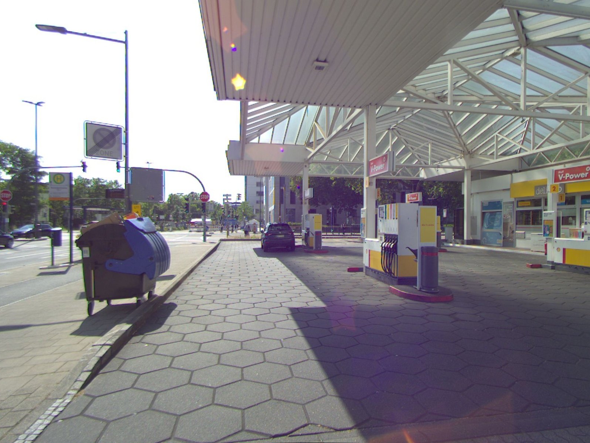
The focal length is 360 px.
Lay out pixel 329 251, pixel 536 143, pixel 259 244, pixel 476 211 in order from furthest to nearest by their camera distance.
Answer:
pixel 476 211, pixel 259 244, pixel 536 143, pixel 329 251

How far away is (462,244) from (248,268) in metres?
16.1

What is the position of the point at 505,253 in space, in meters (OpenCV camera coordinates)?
(9.16, 1.35, 15.31)

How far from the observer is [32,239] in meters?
28.5

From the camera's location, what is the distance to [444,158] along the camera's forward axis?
25490 mm

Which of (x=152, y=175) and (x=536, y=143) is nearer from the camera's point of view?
(x=152, y=175)

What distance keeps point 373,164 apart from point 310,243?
9.09 meters

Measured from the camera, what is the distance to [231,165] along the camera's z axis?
83.2ft

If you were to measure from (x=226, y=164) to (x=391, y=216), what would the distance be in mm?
18337

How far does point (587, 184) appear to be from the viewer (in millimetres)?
15628

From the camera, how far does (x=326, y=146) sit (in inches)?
1003

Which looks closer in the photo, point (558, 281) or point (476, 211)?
point (558, 281)

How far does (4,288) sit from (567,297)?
461 inches

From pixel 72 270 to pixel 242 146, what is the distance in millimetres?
11999

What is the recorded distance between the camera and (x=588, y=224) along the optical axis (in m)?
10.5

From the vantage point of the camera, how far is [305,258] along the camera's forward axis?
517 inches

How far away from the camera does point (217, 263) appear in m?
11.9

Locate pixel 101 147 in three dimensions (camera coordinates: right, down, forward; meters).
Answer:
(-5.97, -2.19, 11.64)

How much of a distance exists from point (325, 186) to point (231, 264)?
196 feet

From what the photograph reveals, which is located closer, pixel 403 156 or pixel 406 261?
pixel 406 261

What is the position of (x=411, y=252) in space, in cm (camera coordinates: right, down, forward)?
(279, 71, 851)

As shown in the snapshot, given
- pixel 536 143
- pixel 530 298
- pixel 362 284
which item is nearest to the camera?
pixel 530 298

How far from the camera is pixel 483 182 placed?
74.9 feet
